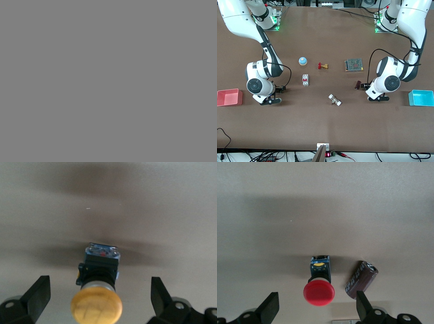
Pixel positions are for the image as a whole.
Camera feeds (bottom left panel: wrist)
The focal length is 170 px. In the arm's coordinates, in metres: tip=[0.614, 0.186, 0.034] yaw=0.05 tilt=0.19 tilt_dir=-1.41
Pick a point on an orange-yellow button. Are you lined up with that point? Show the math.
Orange-yellow button: pixel (96, 305)
Where the gripper would land: (102, 281)
Error right in the image ≈ -0.002 m
Error up in the image ≈ 0.010 m (as if seen from straight overhead; perspective puts the point's pixel below the landing spot)
Image right, in the arm's axes = (cos(yaw), sin(yaw)) = (cos(0.05), sin(0.05)) = (0.999, 0.050)
Image up, in the arm's axes = (-sin(yaw), cos(yaw)) = (-0.050, 0.999)
Move = error right × image right + error up × image up = -0.002 × (0.999, 0.050) + 0.010 × (-0.050, 0.999) = (-0.002, 0.010) m
Goal = tip + move = (0.614, 0.186) + (-0.002, 0.010) = (0.612, 0.196) m
Distance to move = √((-0.002)² + 0.010²) = 0.010 m
Lined up (within 0.02 m)? 0.010 < 0.02, so yes
